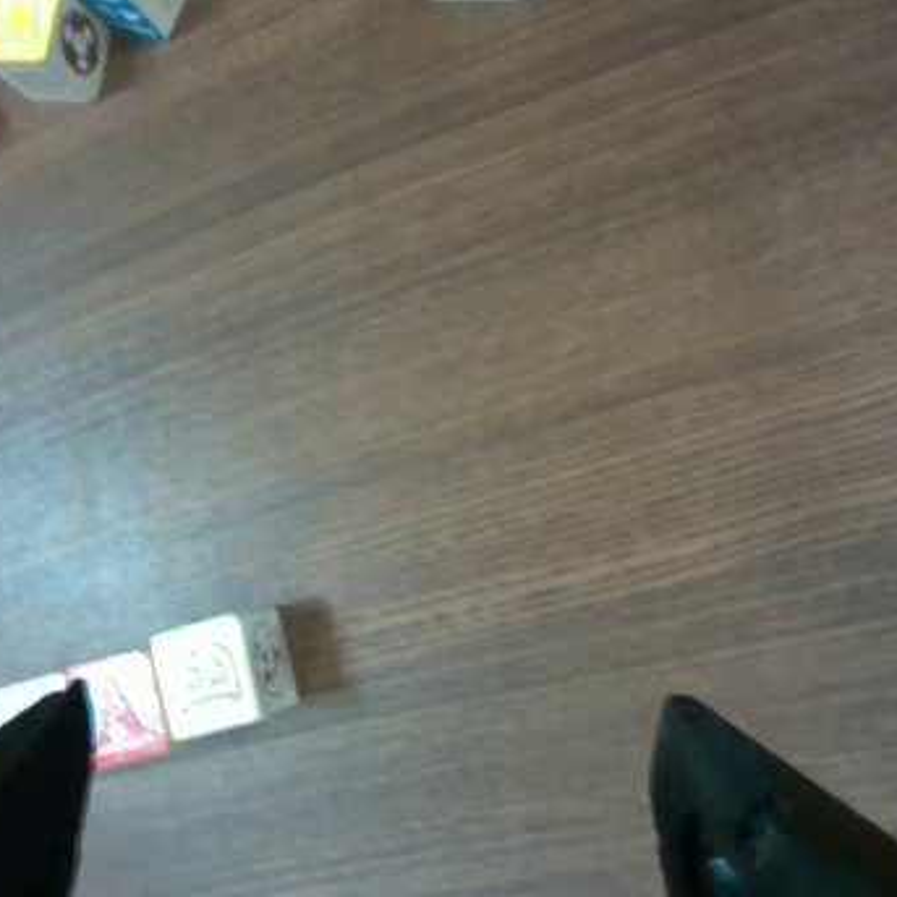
Up-down offset from the TCP line to the yellow block, per the wrist camera?
A) 2.9 inches up B) 2.9 inches down
Answer:
A
Looking at the image, does the yellow block sit to the right of the end effector?
A) Yes B) No
Answer:
B
Measured only along the gripper's pointing direction, how far away from the fingertips is the yellow block?
A) 42.7 inches B) 9.7 inches C) 20.3 inches
Answer:
B
